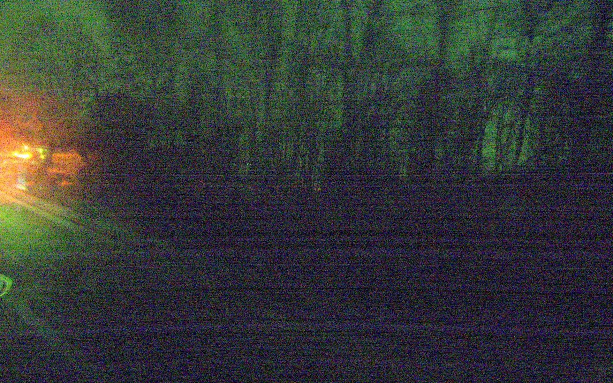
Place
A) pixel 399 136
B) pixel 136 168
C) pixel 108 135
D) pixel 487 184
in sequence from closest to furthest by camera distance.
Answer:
pixel 487 184 < pixel 399 136 < pixel 136 168 < pixel 108 135

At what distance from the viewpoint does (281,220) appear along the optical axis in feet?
24.8

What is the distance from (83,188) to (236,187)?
26.3ft

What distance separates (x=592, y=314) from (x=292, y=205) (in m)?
7.42

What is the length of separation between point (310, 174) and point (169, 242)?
4.42 metres

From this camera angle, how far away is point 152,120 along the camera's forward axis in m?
14.5

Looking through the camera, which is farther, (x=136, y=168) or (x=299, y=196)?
(x=136, y=168)

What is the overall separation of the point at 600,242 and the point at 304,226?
517 centimetres

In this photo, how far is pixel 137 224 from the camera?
10.5 m

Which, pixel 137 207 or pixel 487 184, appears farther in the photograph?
pixel 137 207

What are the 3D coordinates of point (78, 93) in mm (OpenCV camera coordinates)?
(-27156, -12126, 37198)

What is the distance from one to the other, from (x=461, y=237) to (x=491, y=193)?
894 millimetres

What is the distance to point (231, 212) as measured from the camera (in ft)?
26.4

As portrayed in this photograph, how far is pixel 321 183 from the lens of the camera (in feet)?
28.7

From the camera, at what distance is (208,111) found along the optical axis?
1383cm

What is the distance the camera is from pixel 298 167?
9.12m

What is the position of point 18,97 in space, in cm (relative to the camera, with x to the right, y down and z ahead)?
(-2872, -981, 3131)

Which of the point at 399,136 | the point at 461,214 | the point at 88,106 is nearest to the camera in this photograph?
the point at 461,214

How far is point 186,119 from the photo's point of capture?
47.7 ft

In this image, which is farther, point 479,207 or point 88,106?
point 88,106

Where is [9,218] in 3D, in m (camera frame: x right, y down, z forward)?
(-6.64, 0.40, 7.00)

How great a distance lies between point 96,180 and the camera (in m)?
12.5

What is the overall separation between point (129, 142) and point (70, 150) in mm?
3349
